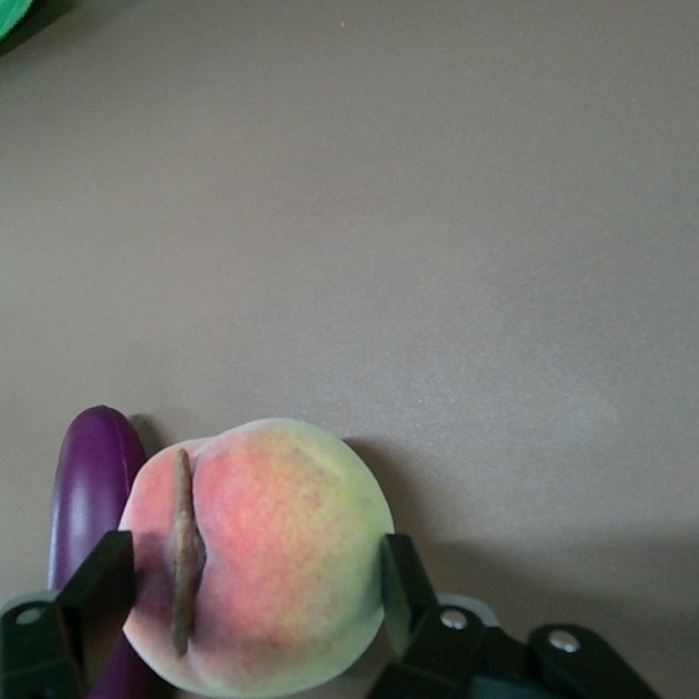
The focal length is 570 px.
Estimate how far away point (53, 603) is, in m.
0.117
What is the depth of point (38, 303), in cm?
29.0
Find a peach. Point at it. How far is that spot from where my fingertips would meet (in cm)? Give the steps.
Where the fingertips would meet: pixel (262, 556), depth ≈ 16.4 cm
Peach: pixel (258, 523), depth ≈ 13.7 cm
Forward = object depth - fingertip depth = 13.7 - 16.4 = -2.7 cm
Right of the fingertips ≈ 0.1 cm
Down from the fingertips ≈ -1.8 cm
Straight-line distance = √(forward² + right² + down²) = √((-2.7)² + 0.1² + (-1.8)²) = 3.2 cm
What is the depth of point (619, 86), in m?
0.185
